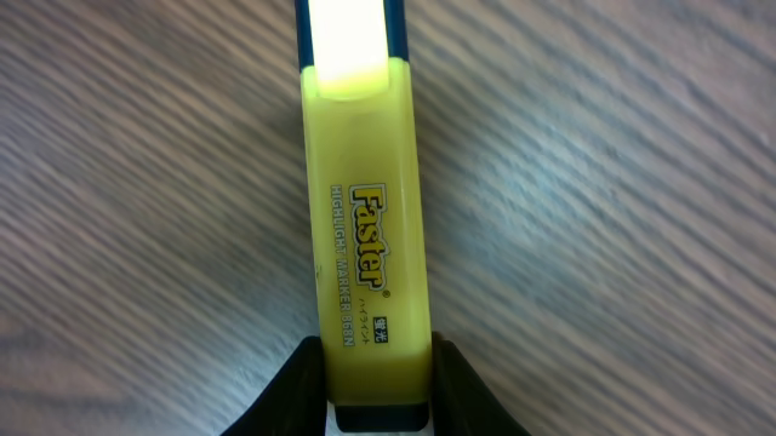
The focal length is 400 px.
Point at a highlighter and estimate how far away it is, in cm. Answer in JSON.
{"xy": [354, 66], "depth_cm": 8.0}
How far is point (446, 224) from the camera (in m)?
0.10
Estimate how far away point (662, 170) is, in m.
0.09
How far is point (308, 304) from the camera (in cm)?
10.0
